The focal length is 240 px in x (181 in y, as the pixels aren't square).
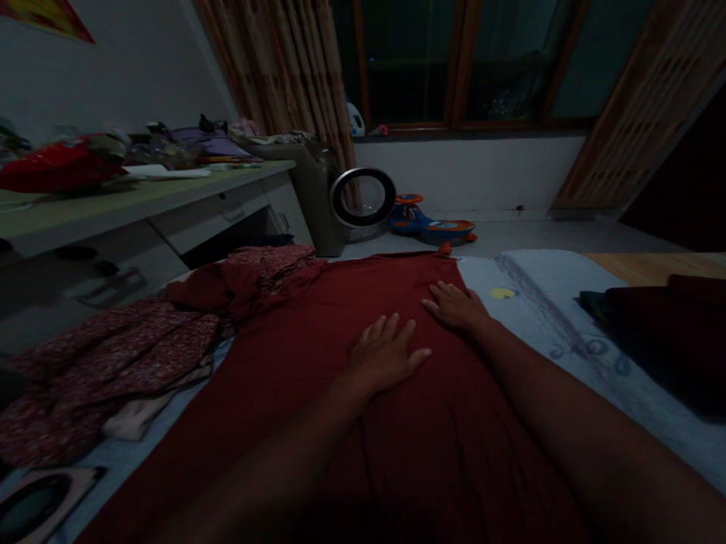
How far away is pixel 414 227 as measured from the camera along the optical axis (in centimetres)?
189.9

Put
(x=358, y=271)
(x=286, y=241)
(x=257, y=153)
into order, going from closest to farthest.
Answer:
(x=358, y=271)
(x=286, y=241)
(x=257, y=153)

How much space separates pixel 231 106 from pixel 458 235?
177.7cm

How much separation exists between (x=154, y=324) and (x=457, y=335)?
46.1 centimetres

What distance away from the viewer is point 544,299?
42.8 centimetres

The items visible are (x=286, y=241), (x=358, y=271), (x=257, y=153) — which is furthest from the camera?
(x=257, y=153)

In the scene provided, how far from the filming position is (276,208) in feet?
3.32

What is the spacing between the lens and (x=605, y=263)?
0.50m

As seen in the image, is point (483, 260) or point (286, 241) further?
point (286, 241)

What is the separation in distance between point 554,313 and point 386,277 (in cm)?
34.5

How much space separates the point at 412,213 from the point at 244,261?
4.905 feet

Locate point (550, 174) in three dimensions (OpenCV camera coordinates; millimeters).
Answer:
(1550, -1072, 1749)

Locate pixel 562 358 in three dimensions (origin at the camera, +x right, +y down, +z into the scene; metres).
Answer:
(0.306, 0.177, 0.330)

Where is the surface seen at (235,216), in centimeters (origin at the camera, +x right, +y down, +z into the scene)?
(-39.1, -23.4, 78.0)

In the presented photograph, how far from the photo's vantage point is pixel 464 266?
0.60m

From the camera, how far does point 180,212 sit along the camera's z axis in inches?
22.89

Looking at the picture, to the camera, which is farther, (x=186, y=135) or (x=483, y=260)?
(x=186, y=135)

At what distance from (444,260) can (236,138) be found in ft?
4.45

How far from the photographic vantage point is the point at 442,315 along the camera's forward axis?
401 mm

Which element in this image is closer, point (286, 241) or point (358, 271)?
point (358, 271)

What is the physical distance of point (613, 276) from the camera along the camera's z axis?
0.46 meters

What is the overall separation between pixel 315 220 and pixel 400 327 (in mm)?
1233

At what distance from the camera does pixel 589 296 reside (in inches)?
14.76
